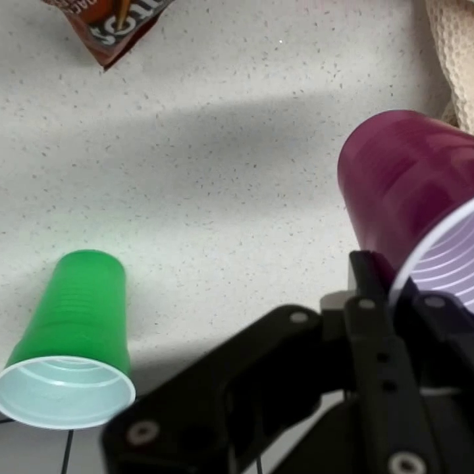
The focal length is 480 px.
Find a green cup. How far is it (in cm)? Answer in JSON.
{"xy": [61, 389], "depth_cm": 35.2}
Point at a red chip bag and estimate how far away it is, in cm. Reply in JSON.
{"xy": [111, 22], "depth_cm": 23.4}
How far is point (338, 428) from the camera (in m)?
0.088
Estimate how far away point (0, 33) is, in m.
0.289
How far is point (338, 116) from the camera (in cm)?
35.5
